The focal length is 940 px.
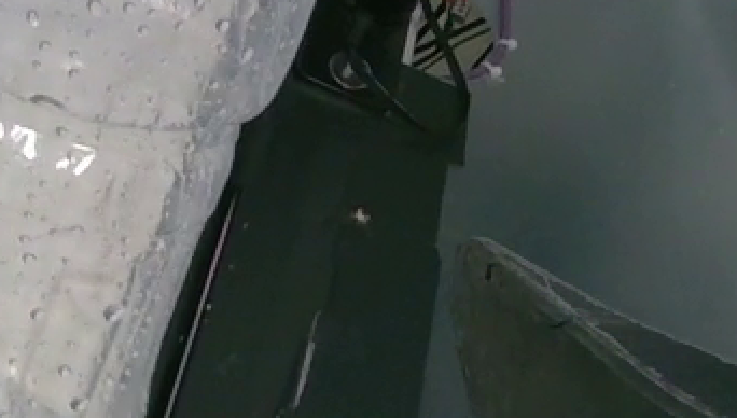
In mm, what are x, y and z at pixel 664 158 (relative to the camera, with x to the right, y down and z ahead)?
(213, -39, 732)

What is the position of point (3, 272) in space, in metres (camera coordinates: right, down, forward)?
(-0.059, 0.011, 0.145)

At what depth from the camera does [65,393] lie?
0.156m

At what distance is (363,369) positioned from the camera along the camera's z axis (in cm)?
53.2

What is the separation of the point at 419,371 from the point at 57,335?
410 millimetres

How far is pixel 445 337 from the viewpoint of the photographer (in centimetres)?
57.0

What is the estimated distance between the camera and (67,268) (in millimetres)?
147

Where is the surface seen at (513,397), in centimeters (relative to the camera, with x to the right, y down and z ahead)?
(1.8, 2.4, 12.6)

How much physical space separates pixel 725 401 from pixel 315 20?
56.3 centimetres

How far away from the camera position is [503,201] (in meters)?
0.641

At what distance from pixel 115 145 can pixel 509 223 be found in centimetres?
51.2

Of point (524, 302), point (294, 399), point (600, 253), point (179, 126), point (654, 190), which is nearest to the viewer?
point (524, 302)

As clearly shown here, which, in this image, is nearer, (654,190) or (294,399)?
(294,399)

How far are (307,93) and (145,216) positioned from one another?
18.12 inches

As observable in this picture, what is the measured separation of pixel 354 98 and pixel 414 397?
0.196m

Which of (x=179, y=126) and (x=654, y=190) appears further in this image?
(x=654, y=190)

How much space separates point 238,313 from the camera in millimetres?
515

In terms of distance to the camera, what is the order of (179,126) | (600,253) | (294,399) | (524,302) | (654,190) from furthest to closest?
1. (654,190)
2. (600,253)
3. (294,399)
4. (179,126)
5. (524,302)

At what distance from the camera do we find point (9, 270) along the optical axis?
5.70 inches

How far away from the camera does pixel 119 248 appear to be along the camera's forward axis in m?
0.149

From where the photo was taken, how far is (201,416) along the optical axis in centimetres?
47.9

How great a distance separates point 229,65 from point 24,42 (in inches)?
1.26

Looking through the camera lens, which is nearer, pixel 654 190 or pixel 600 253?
pixel 600 253
